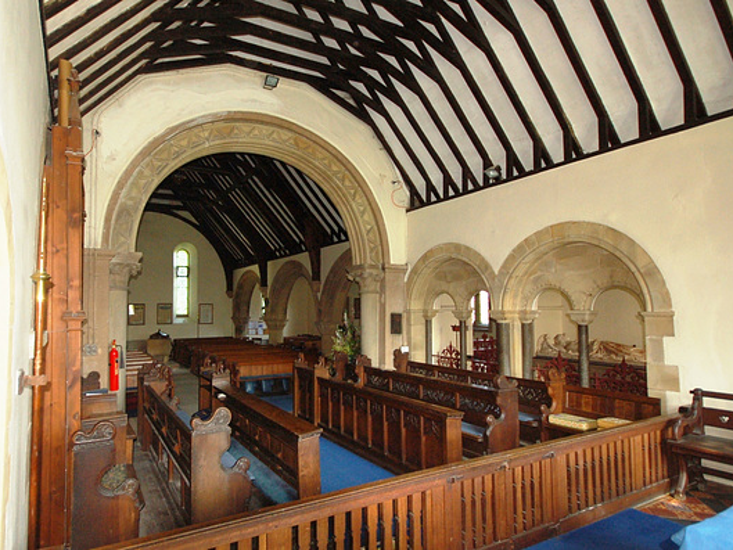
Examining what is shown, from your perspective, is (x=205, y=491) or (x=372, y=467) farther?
(x=372, y=467)

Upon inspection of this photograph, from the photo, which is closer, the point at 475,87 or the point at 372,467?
the point at 372,467

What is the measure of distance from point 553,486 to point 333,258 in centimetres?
895

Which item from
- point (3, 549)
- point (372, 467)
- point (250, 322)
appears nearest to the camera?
point (3, 549)

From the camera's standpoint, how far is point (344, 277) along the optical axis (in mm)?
11784

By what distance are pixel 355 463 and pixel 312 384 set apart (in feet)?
5.48

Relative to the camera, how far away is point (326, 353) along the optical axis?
452 inches

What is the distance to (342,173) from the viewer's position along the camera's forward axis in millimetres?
8341

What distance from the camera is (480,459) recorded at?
2.84 m

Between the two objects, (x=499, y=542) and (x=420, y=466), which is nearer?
(x=499, y=542)

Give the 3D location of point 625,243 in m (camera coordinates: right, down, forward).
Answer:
(2.89, -0.36, 5.56)

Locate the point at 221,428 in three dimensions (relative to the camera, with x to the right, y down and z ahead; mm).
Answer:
(-920, 970, 2985)

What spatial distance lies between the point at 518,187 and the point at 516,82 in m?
1.40

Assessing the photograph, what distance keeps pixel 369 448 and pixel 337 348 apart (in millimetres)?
3933

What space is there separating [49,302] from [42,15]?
200 centimetres

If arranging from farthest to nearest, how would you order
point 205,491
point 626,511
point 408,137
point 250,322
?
point 250,322, point 408,137, point 626,511, point 205,491

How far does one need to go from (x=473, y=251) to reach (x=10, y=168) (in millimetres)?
6403

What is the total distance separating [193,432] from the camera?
9.54 feet

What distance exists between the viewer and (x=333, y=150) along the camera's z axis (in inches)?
321

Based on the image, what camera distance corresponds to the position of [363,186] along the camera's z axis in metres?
8.43

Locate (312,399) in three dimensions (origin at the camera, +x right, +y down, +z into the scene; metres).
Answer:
(-0.72, 1.65, 6.34)

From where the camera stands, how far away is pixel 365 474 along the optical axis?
4.54 meters

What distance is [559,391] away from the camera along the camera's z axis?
5.19m
